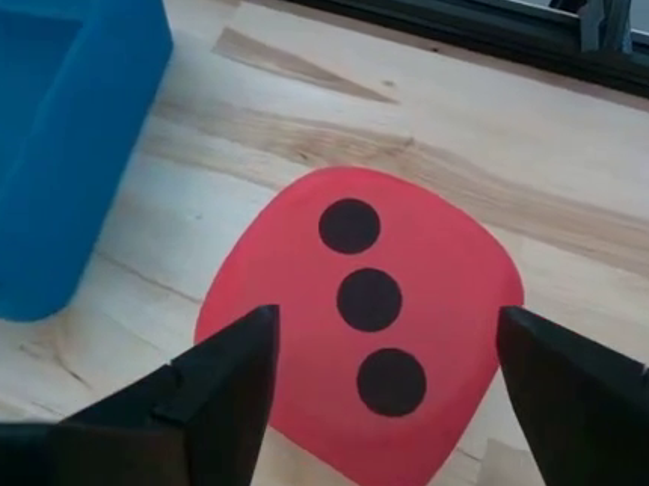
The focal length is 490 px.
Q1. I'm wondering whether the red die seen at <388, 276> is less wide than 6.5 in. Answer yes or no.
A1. yes

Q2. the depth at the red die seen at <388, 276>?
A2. 12.9 cm

